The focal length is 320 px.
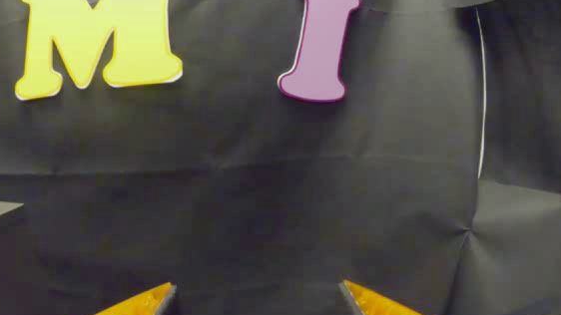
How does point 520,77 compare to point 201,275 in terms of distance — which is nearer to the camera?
point 520,77

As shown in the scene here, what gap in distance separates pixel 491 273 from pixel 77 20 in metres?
0.970

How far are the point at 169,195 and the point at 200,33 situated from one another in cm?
35.9

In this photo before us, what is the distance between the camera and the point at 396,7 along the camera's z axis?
1.894 ft

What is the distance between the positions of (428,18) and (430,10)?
0.023m

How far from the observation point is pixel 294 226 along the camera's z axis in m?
0.660

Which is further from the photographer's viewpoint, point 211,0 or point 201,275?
point 201,275

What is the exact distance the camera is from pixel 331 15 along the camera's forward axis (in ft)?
1.881

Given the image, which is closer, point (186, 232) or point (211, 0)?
point (211, 0)

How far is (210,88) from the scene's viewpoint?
22.18 inches

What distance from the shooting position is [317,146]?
2.085 ft

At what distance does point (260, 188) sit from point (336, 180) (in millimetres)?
160

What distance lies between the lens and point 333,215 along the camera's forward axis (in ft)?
2.200

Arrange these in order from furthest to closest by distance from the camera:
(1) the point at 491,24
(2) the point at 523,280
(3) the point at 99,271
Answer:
(3) the point at 99,271 > (1) the point at 491,24 > (2) the point at 523,280

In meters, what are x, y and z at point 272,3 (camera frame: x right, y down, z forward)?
(-0.013, -0.338, 0.549)

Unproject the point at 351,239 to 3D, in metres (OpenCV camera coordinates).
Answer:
(0.160, 0.208, 0.680)

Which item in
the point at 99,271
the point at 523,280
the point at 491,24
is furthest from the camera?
the point at 99,271

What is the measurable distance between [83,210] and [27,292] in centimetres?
36.9

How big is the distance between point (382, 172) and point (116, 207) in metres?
0.547

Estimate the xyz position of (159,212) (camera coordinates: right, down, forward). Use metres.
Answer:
(-0.239, 0.125, 0.597)

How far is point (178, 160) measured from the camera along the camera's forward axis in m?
0.583

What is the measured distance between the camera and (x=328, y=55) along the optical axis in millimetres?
596

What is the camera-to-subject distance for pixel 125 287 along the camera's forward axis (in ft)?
2.009
